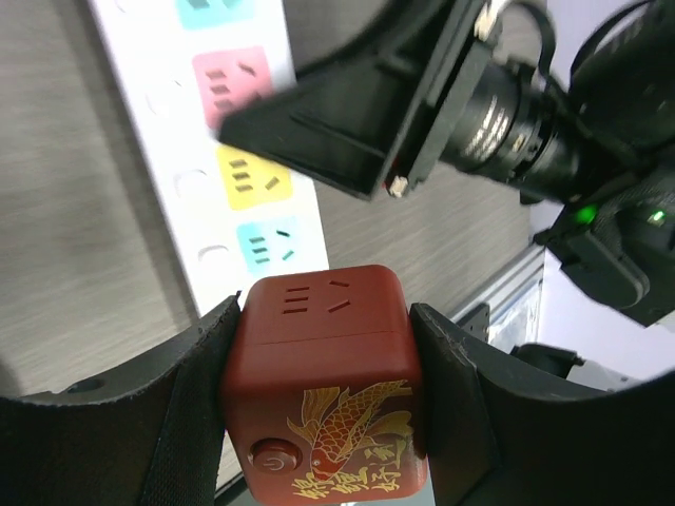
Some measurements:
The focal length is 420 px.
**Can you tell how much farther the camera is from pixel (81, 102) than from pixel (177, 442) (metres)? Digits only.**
0.115

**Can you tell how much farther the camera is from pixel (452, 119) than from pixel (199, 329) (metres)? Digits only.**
0.081

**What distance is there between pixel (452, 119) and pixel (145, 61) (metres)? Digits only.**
0.141

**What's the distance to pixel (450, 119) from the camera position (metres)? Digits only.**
0.190

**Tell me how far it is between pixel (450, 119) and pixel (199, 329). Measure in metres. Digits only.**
0.145

